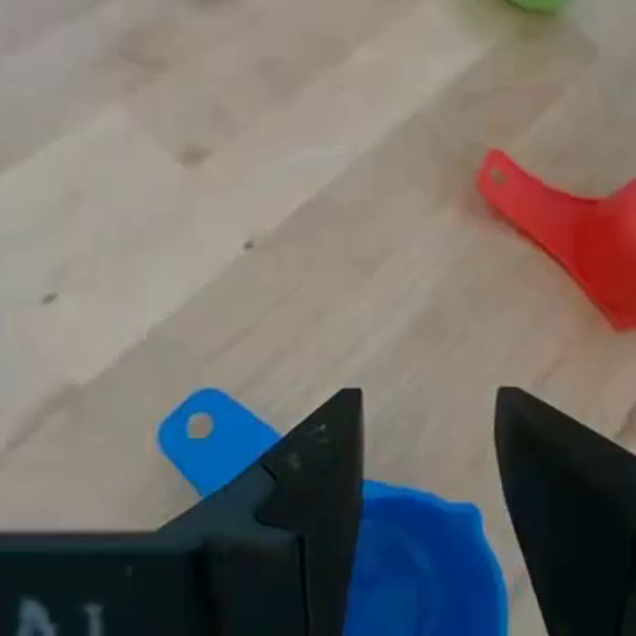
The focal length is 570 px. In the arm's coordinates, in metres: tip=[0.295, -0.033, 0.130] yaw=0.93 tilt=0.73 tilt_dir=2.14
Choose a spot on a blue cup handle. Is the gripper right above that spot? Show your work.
Blue cup handle: at (209, 458)
Spot straight below the gripper: (300, 473)
Gap right in the image: about -0.038 m
Gap up in the image: about 0.001 m
Image right, in the arm's axes = (cos(yaw), sin(yaw)) = (cos(0.93), sin(0.93)) = (0.598, 0.802)
Image up, in the arm's axes = (-sin(yaw), cos(yaw)) = (-0.802, 0.598)
Move = gap right * image right + gap up * image up = -0.038 * (0.598, 0.802) + 0.001 * (-0.802, 0.598) = (-0.024, -0.030) m
Target = tip + move = (0.295, -0.033) + (-0.024, -0.030) = (0.271, -0.063) m
Length of the move = sqrt((-0.024)^2 + (-0.030)^2) = 0.038 m
Lined up (within 0.02 m)? 0.038 >= 0.02, so no
